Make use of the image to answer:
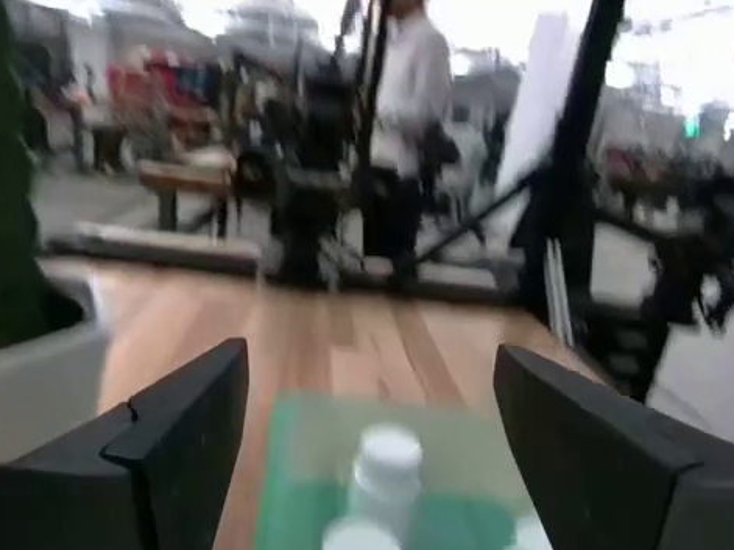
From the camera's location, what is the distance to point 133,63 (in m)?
4.46

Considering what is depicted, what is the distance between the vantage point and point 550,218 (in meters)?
0.78

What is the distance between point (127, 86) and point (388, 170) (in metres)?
4.79

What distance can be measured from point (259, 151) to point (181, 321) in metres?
0.22

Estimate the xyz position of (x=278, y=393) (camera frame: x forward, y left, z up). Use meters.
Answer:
(0.466, 0.084, -0.111)

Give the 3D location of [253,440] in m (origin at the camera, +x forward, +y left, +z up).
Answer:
(0.393, 0.091, -0.131)

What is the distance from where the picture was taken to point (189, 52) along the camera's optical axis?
440.5 centimetres

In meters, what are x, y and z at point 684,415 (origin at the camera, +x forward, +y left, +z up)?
(2.586, -1.572, -0.698)

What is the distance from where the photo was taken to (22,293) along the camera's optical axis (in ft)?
0.79

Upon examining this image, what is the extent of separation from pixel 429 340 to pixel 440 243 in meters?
0.20

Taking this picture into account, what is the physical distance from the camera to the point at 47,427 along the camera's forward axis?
22.6cm

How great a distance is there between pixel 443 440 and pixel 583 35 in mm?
601

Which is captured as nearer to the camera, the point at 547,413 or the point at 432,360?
the point at 547,413

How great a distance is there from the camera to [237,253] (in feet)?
2.69

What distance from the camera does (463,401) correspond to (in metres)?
0.51

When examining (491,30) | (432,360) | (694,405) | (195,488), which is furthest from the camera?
(491,30)

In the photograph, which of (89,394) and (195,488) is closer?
(195,488)

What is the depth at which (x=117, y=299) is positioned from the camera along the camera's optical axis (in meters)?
0.61

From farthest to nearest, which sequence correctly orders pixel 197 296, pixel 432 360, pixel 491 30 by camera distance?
pixel 491 30 → pixel 197 296 → pixel 432 360

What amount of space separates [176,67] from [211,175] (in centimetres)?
316.6

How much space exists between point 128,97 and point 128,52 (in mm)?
390

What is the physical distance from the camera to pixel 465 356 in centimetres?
62.3

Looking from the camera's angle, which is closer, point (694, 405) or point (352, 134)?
point (352, 134)
